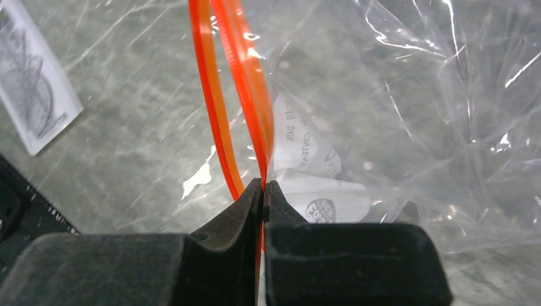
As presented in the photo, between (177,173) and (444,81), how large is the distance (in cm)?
24.2

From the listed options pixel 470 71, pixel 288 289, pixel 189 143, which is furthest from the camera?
pixel 189 143

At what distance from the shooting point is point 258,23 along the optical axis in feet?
0.823

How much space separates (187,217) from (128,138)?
0.330 ft

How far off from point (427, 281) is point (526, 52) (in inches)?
10.17

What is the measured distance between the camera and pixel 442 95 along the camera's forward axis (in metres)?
0.215

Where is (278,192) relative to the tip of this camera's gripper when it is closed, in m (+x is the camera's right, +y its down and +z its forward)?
(0.007, 0.000, -0.024)

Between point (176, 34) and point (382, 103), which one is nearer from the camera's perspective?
point (382, 103)

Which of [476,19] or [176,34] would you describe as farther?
[176,34]

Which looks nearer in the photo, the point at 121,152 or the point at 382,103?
the point at 382,103

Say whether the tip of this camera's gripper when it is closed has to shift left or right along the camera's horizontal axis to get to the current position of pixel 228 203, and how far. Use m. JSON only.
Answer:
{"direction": "left", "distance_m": 0.037}

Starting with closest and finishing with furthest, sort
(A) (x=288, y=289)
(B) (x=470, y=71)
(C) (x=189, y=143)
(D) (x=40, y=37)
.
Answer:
(A) (x=288, y=289)
(B) (x=470, y=71)
(C) (x=189, y=143)
(D) (x=40, y=37)

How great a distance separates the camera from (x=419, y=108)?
218 mm

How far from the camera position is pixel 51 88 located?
0.297 meters

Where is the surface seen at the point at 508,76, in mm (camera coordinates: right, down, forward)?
(175, -56, 206)

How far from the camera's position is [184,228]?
10.12 inches

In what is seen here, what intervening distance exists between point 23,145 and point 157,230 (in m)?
0.191

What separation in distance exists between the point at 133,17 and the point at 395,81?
26.2 cm

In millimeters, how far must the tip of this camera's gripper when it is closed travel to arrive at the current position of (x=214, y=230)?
66

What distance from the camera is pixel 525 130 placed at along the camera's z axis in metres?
0.202

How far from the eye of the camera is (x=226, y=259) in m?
0.046

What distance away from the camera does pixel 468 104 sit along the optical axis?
0.211m

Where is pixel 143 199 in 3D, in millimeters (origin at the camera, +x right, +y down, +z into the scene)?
(-129, 46, 268)

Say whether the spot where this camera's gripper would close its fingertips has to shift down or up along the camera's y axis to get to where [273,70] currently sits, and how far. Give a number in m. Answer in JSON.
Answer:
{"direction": "up", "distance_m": 0.091}

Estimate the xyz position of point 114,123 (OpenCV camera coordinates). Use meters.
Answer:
(-0.164, -0.028, 0.279)

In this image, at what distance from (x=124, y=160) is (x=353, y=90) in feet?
0.750

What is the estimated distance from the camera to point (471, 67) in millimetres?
211
